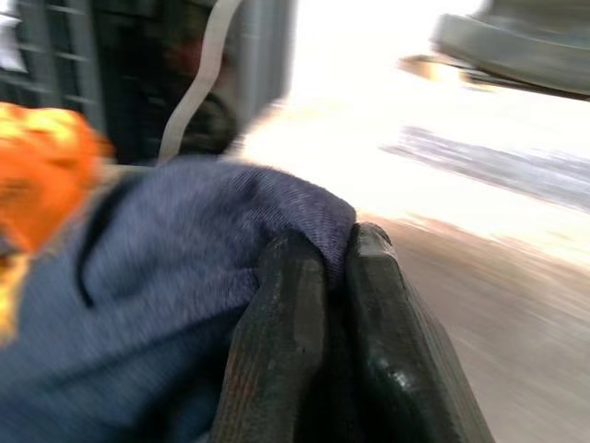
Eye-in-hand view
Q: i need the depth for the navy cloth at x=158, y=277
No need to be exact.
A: Roughly 9 cm from the viewpoint.
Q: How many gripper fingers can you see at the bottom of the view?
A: I can see two dark gripper fingers.
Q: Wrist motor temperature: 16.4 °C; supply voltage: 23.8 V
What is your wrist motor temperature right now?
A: 16.4 °C
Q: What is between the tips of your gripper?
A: Part of a dark blue cloth is between the gripper's tips.
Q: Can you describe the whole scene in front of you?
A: The view is blurred, with a dark gripper in the foreground and dark blue fabric at its tips. Something bright orange is at the left edge, and a pale, brightly lit surface fills much of the right side. Behind them are a dark area with a grey frame and a light-coloured cable or cord.
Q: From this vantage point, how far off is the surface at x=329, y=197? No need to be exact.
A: Maybe 9 cm.
